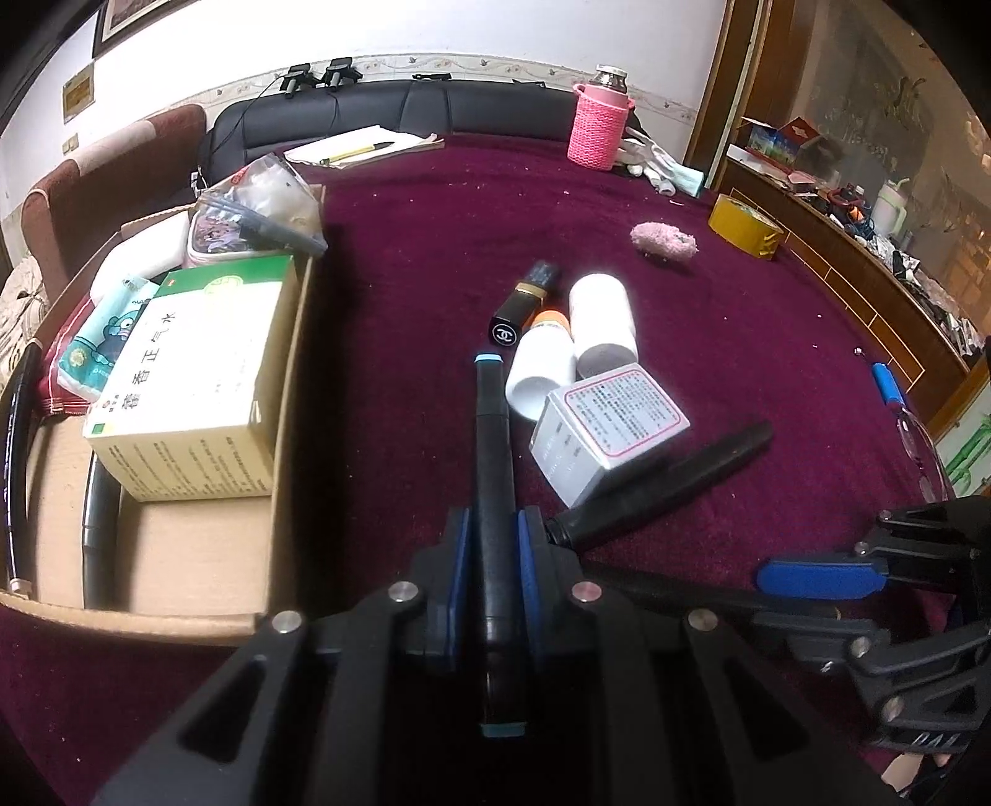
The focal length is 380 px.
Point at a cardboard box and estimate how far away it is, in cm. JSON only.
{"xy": [600, 432], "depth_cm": 12.3}
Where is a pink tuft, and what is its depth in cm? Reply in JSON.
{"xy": [655, 239], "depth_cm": 27.3}
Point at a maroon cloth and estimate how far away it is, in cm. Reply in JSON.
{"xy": [432, 236], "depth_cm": 26.6}
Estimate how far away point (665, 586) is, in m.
0.114
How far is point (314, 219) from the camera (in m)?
0.162
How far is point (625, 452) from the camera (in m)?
0.120
